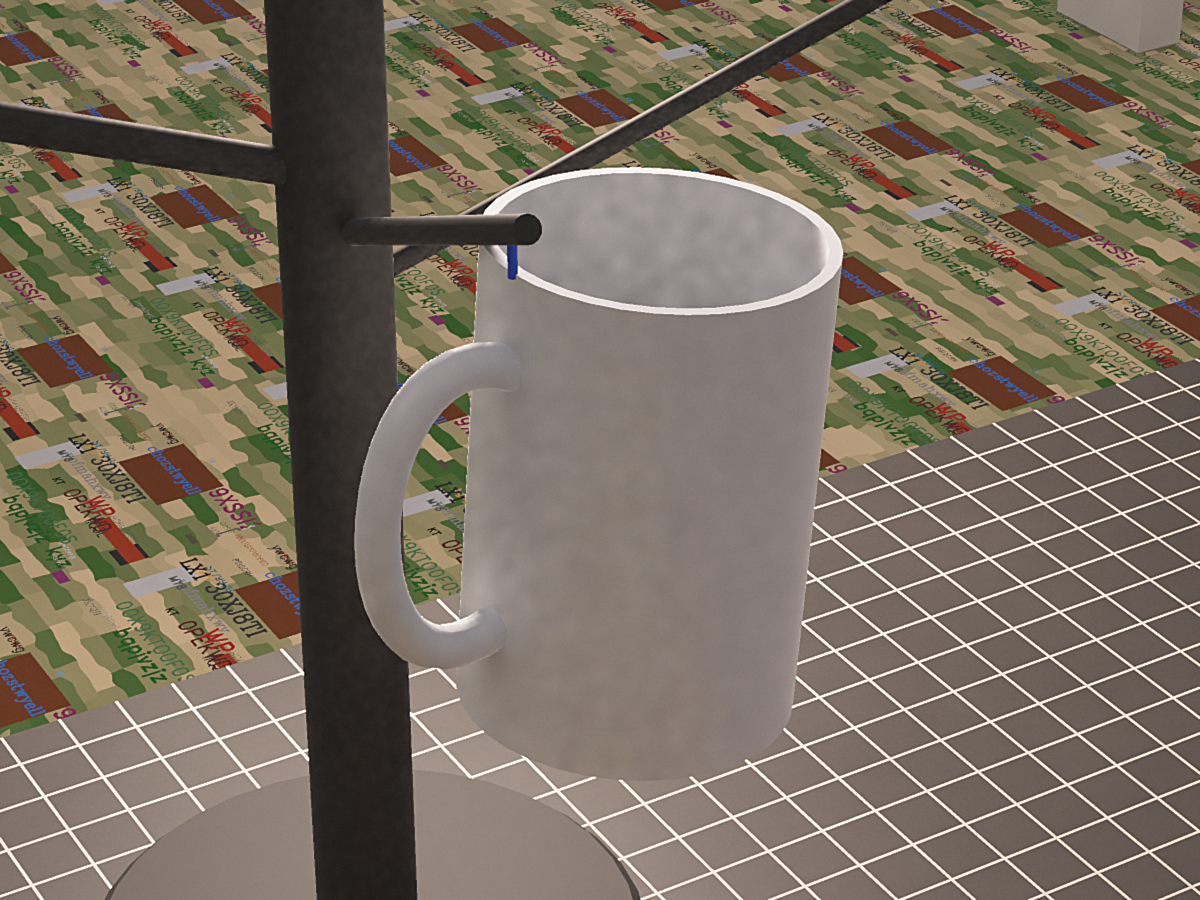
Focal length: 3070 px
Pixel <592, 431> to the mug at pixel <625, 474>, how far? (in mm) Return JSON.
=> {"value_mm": 12}
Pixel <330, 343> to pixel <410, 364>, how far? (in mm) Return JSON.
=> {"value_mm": 1864}
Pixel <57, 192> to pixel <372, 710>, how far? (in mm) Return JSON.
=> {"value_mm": 2169}
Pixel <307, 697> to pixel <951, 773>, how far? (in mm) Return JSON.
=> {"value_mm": 231}
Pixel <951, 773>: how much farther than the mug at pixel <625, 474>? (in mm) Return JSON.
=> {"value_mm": 295}
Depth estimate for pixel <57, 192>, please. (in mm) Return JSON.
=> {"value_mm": 2902}
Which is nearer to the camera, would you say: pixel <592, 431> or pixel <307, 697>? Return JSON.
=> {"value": "pixel <592, 431>"}
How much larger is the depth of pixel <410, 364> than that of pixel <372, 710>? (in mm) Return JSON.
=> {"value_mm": 1805}
